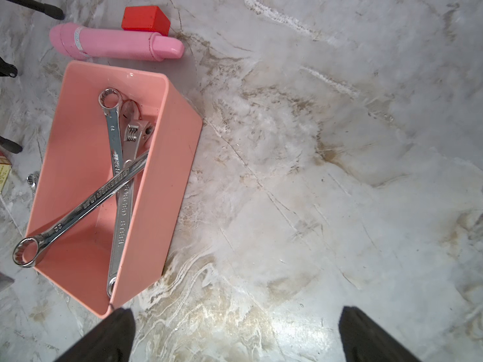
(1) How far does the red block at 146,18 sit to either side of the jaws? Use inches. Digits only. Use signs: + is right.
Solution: -4.9
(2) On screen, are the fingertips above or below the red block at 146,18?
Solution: below
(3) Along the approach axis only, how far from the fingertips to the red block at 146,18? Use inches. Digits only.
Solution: 11.5
